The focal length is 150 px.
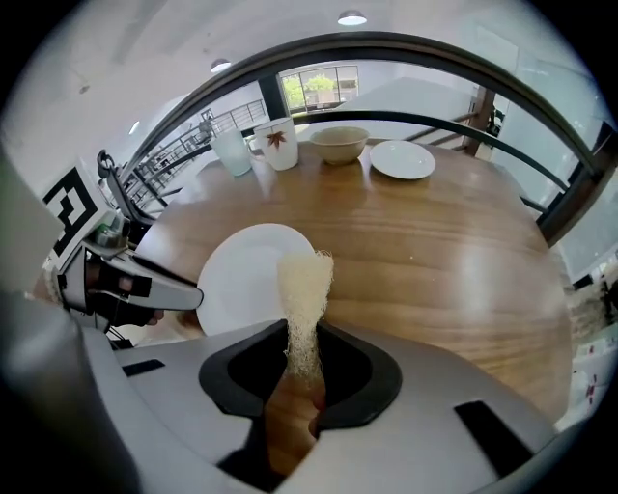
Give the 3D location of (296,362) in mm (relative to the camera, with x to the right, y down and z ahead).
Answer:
(-8, 81, 89)

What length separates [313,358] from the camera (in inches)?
3.49

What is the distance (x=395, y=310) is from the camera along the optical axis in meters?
0.12

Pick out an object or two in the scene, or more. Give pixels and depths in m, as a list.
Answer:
- pale yellow sponge [305,295]: 0.101 m
- plate [241,274]: 0.162 m

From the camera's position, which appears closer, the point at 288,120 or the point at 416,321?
the point at 416,321

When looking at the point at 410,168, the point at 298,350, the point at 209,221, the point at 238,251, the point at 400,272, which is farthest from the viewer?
the point at 209,221

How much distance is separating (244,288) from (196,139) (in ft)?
16.19

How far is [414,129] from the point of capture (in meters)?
1.09

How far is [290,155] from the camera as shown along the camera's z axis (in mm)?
260

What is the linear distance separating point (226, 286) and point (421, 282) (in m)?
0.21

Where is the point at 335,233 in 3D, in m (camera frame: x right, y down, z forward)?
(0.033, -0.017, 0.172)

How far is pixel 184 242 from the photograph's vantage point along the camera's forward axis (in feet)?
0.76

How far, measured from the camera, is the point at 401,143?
9.71 inches

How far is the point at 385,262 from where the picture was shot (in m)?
0.14

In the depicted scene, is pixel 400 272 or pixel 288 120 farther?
pixel 288 120

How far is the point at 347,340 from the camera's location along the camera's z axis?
0.222 feet

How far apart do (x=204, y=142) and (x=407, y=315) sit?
15.801ft

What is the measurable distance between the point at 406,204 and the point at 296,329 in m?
0.20
